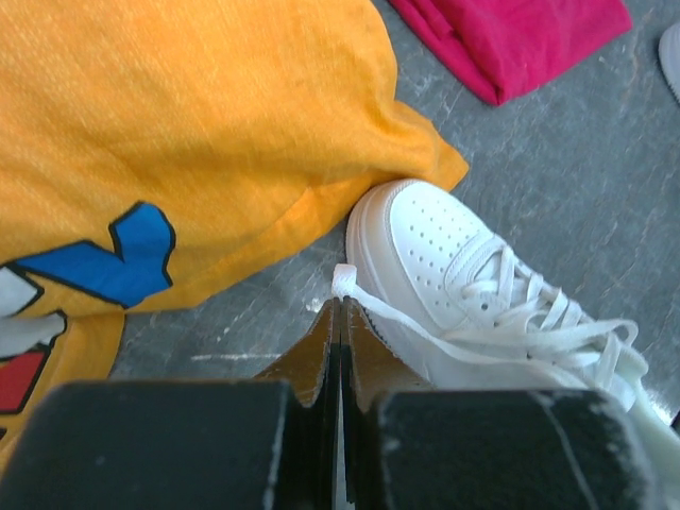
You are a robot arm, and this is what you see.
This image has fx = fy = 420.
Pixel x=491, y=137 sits 15.0 inches from the camera.
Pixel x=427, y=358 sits 11.0 inches from the camera.
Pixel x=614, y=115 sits 17.9 inches from the camera.
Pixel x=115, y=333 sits 9.0 inches from the camera.
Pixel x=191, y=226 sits 7.1 inches from the camera.
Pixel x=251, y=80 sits 6.9 inches from the camera.
